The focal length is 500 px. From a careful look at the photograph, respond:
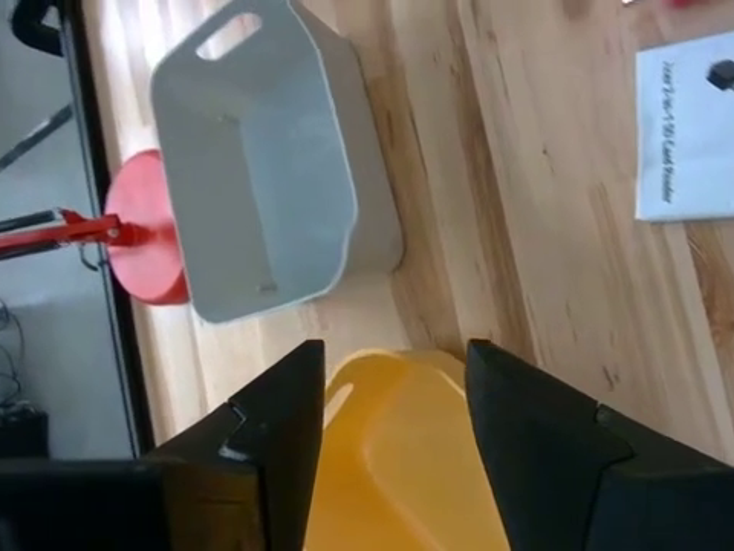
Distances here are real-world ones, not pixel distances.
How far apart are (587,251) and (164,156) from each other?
11.46 inches

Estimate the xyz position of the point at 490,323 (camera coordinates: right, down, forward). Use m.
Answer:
(0.077, 0.030, 0.312)

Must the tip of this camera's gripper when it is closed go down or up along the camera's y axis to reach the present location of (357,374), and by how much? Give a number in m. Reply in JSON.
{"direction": "down", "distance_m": 0.038}

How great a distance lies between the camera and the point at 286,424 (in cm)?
7.0

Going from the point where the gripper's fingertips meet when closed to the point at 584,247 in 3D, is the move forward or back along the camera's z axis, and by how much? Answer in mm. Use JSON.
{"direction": "forward", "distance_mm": 171}

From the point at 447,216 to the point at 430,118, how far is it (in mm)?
66

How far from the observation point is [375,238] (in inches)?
11.88

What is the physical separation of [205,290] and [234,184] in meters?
0.098

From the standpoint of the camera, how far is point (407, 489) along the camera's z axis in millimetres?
345

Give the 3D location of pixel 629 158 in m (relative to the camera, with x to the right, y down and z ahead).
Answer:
(0.141, -0.063, 0.267)

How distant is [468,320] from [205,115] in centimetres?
26.1

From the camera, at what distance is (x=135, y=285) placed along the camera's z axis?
1.568 ft

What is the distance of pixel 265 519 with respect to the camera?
0.062 metres

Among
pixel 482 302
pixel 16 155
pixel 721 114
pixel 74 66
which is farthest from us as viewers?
pixel 16 155

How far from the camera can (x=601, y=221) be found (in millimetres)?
275

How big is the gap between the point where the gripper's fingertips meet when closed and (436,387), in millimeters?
229

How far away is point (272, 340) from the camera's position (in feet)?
1.359

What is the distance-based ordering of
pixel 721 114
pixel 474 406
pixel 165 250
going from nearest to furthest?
pixel 474 406 < pixel 721 114 < pixel 165 250

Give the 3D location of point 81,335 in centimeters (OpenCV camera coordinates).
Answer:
(-147.6, 31.3, 252.3)

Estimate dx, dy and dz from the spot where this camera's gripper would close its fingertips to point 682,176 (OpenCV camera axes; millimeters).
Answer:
(144, -68, 130)

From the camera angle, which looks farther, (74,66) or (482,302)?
(74,66)

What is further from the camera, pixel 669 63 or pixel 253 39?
pixel 253 39

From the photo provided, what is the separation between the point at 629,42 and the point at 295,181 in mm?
239

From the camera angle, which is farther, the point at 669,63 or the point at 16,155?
the point at 16,155

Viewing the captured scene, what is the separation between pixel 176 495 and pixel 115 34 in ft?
2.014

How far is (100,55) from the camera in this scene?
0.543 metres

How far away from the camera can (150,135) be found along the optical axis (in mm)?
497
